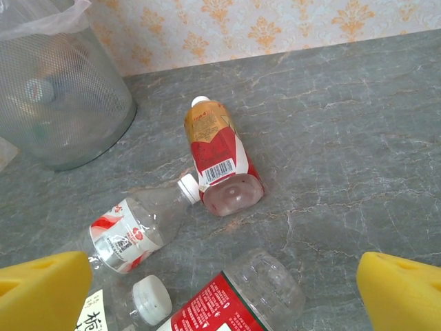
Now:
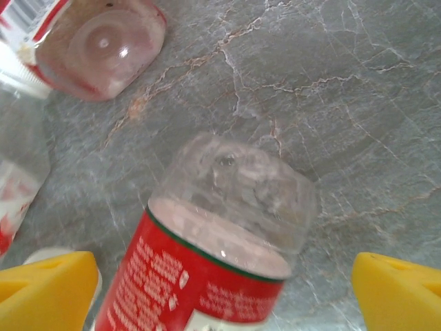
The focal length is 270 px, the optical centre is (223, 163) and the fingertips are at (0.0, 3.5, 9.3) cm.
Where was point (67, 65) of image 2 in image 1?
[213, 196]
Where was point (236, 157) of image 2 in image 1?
[270, 262]
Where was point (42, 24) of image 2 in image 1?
[215, 180]
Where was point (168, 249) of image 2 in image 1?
[225, 289]
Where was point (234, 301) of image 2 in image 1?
[244, 328]
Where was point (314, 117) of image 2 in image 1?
[325, 269]
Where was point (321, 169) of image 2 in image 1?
[320, 301]
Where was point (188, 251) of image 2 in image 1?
[234, 293]
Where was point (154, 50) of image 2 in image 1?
[252, 202]
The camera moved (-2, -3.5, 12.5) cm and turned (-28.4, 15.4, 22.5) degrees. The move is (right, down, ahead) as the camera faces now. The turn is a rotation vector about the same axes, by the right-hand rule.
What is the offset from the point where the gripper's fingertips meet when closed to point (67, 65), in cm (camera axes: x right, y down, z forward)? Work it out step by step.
Same point in image 1: (213, 196)
Lens distortion: small
Without the rotation = (213, 196) rotated by (28.4, -15.4, -22.5) degrees = (122, 76)
Disparity in x = 122 - 67 = 55 px
Pixels from centre = 122 - 223 = -101 px
Depth = (focal length · move right - pixels from centre · move ahead) / disparity = (270 · (-2) - (-101) · 12.5) / 55 = (-540 - (-1262.5)) / 55 = 722.5 / 55 = 13.1 cm
Right of the camera = (x - centre x) · depth / focal length = (67 - 223) · 13.1 / 270 = -7.6 cm
Down from the camera = (y - centre y) · depth / focal length = (65 - 163) · 13.1 / 270 = -4.8 cm
From the fingertips = (right, down, depth) - fingertips = (-7.6, -4.8, 13.1) - (0.0, 3.5, 9.3) = (-7.6, -8.3, 3.8) cm
If I closed now, would that point be between the fingertips? no
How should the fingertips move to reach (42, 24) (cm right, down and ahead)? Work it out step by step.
Same point in image 1: (215, 180)
Lens distortion: small
Without the rotation = (215, 180) rotated by (28.4, -15.4, -22.5) degrees = (115, 57)
Disparity in x = 115 - 42 = 73 px
Pixels from centre = 115 - 223 = -108 px
Depth = (focal length · move right - pixels from centre · move ahead) / disparity = (270 · (-2) - (-108) · 12.5) / 73 = (-540 - (-1350)) / 73 = 810 / 73 = 11.1 cm
Right of the camera = (x - centre x) · depth / focal length = (42 - 223) · 11.1 / 270 = -7.4 cm
Down from the camera = (y - centre y) · depth / focal length = (24 - 163) · 11.1 / 270 = -5.7 cm
From the fingertips = (right, down, depth) - fingertips = (-7.4, -5.7, 11.1) - (0.0, 3.5, 9.3) = (-7.4, -9.2, 1.8) cm
If I closed now, would that point be between the fingertips? no
